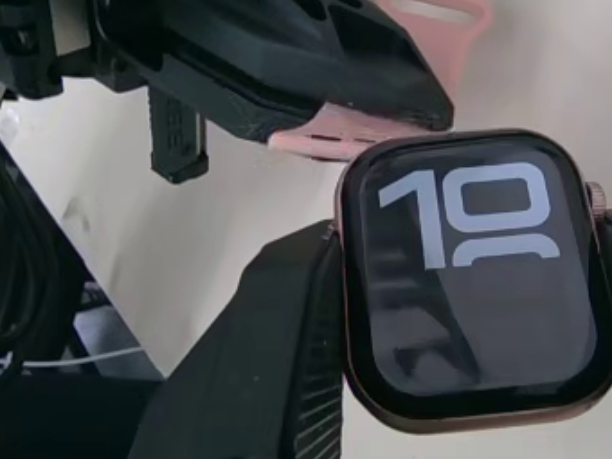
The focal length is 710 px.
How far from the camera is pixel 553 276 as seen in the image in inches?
3.48

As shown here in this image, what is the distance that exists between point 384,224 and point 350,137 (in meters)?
0.029

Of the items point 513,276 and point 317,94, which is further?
point 317,94

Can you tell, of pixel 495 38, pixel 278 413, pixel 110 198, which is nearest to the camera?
pixel 278 413

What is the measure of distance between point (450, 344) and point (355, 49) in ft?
0.173

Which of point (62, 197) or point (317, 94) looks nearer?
point (317, 94)

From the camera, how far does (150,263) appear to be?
1.113ft

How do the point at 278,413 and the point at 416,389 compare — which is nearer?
the point at 278,413

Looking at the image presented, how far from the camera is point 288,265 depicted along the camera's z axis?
0.279 ft

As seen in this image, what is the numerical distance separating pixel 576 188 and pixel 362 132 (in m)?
0.039

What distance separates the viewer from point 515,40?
0.595ft

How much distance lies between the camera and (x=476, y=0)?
0.627ft

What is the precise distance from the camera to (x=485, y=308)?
0.289ft

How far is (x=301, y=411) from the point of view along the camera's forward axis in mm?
65

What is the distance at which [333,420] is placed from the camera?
0.084 m

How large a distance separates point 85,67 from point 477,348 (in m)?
0.102

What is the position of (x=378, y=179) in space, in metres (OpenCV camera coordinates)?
(0.010, -0.007, 0.097)

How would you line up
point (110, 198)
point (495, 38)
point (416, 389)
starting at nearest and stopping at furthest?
point (416, 389), point (495, 38), point (110, 198)

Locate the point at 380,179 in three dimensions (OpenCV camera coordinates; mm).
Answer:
(10, -7, 97)

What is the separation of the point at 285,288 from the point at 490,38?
134 millimetres

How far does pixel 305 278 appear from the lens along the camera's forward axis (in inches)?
3.22

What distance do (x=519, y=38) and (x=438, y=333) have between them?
119 mm

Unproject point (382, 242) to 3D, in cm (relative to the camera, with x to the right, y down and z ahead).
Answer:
(1.0, 0.2, 9.4)
